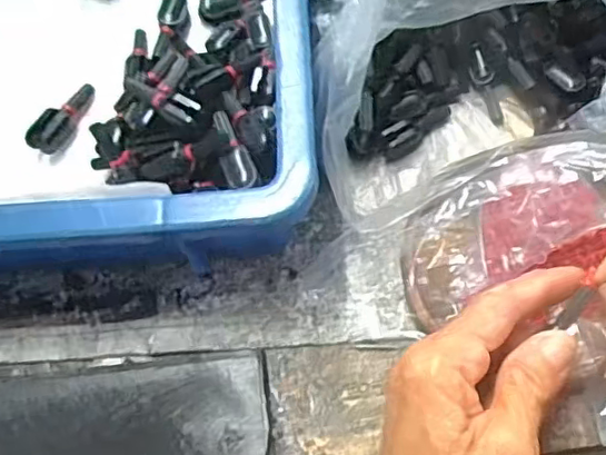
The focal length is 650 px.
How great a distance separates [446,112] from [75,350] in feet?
0.688

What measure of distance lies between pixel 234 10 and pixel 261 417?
0.706ft

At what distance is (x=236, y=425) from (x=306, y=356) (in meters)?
0.043

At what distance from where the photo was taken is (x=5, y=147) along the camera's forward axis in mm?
341

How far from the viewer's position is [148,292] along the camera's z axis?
0.318 meters

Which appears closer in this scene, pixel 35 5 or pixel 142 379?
pixel 142 379

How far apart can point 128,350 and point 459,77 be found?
0.212 meters

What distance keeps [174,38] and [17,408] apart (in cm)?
19.3

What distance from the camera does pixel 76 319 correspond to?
31.7cm

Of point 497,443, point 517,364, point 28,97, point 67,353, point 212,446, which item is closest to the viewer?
point 497,443

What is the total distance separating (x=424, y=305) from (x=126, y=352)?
0.134m

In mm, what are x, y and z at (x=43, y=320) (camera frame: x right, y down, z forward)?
(-115, 43, 318)

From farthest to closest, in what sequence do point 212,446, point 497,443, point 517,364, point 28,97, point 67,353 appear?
point 28,97 > point 67,353 > point 212,446 > point 517,364 > point 497,443

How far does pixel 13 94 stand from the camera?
1.163 ft

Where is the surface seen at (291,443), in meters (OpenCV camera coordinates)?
(-0.004, 0.093, 0.280)

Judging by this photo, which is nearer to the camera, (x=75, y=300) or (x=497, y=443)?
(x=497, y=443)

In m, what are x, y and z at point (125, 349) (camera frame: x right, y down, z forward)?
(-0.077, 0.055, 0.305)

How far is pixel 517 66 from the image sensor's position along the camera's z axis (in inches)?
12.67

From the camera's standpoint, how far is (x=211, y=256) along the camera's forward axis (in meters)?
0.322

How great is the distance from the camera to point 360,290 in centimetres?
30.4

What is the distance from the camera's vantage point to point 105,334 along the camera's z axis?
312 millimetres

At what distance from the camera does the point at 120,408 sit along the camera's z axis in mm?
284

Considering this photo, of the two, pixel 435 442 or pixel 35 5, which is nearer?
pixel 435 442
